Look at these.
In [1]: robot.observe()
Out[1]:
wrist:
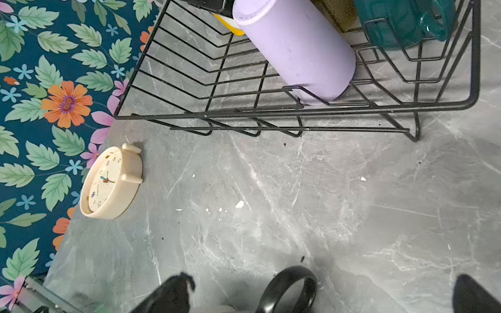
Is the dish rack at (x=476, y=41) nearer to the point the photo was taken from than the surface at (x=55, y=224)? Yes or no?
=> Yes.
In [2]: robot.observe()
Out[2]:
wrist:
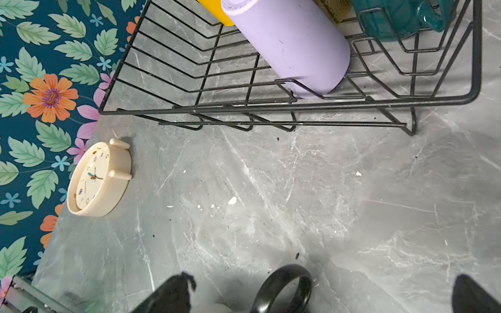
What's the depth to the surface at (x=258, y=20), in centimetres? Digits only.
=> 23.1
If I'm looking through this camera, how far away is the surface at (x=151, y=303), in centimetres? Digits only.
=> 9.0
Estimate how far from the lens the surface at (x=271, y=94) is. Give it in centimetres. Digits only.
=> 39.8
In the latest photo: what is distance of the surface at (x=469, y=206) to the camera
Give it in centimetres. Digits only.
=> 20.6
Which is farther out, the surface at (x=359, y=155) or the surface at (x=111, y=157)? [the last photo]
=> surface at (x=111, y=157)
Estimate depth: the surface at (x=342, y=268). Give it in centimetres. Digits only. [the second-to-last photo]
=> 27.7
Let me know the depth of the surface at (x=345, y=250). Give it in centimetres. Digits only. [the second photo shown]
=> 27.1
